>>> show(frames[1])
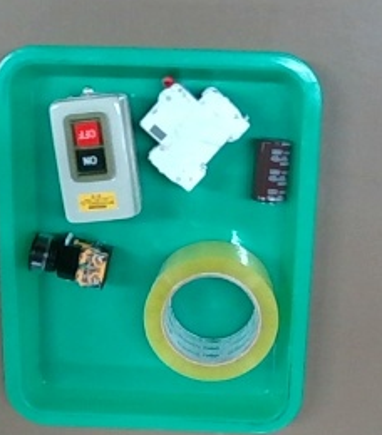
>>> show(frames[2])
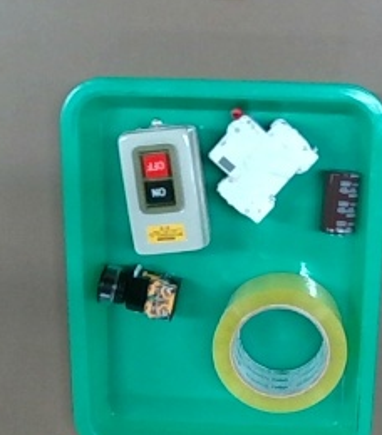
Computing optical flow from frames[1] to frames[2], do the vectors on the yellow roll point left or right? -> right
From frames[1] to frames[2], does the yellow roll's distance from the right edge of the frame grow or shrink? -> shrink
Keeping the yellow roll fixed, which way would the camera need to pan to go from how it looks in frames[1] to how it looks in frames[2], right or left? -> left
